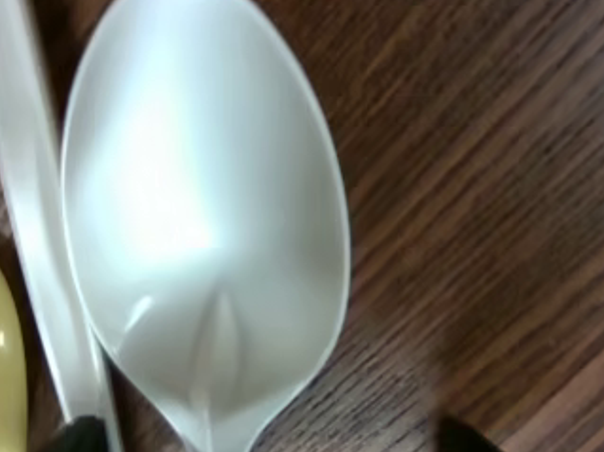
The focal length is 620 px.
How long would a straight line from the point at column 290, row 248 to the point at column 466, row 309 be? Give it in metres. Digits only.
0.027
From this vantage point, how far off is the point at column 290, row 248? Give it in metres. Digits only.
0.086
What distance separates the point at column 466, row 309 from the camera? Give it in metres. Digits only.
0.090
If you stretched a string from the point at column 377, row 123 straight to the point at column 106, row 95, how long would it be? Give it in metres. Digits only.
0.036
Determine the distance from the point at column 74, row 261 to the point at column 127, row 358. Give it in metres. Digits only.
0.017
